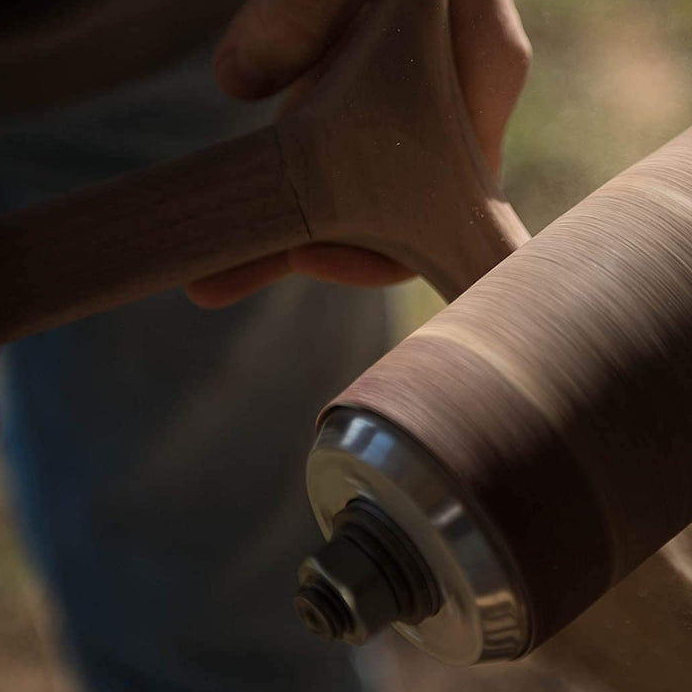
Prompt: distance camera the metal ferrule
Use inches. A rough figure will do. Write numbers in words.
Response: twenty inches

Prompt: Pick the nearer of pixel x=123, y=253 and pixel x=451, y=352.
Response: pixel x=451, y=352

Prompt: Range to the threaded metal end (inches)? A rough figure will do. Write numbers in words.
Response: twenty inches

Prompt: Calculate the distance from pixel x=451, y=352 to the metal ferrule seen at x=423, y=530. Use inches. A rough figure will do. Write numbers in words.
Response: two inches

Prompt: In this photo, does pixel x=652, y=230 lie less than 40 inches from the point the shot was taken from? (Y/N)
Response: Y

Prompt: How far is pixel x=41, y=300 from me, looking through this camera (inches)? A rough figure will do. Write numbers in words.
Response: twenty-four inches

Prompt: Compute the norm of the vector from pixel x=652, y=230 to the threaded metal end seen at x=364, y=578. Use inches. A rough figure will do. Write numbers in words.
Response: five inches

